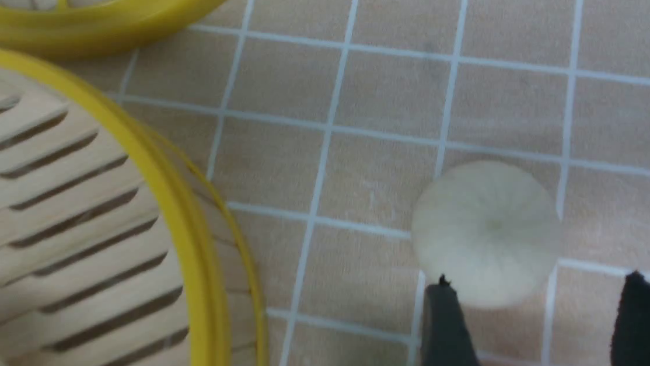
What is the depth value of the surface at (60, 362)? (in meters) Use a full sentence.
The z-distance from the camera to the surface at (60, 362) is 0.191m.
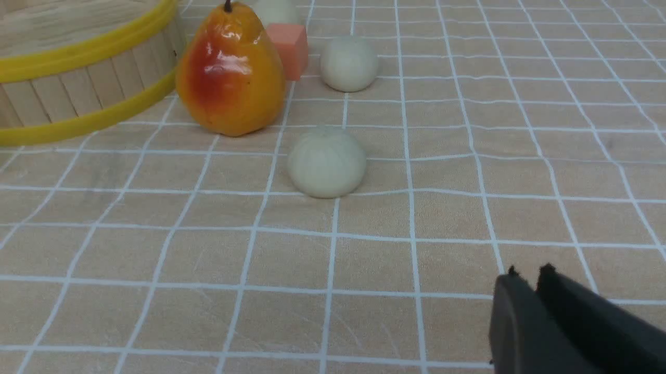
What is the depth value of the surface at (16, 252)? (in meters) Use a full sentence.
The z-distance from the camera to the surface at (16, 252) is 0.278m.
